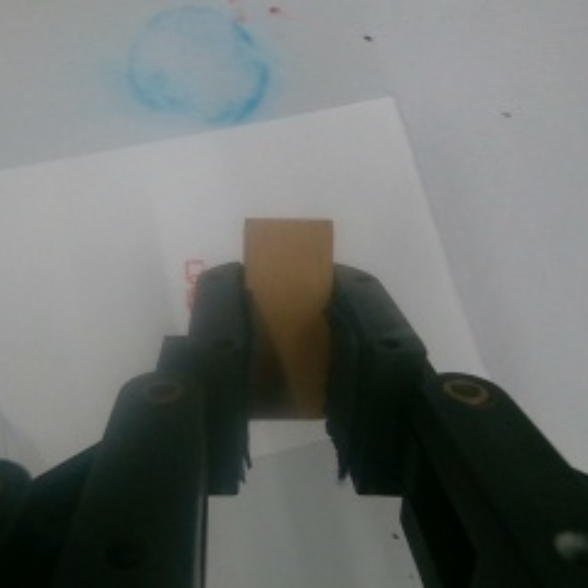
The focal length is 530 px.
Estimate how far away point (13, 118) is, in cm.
17.5
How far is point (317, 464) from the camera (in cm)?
16.3
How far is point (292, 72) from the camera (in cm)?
18.8
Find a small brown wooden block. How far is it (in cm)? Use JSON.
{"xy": [287, 246], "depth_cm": 9.3}
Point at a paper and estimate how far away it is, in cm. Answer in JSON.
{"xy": [101, 226], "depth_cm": 17.1}
